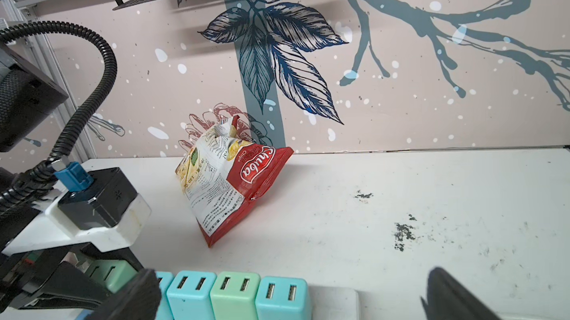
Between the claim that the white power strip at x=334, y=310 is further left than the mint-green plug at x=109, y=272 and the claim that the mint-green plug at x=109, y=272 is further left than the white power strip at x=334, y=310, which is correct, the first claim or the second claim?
the second claim
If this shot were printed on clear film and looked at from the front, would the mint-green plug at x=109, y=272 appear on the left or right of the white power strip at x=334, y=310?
left
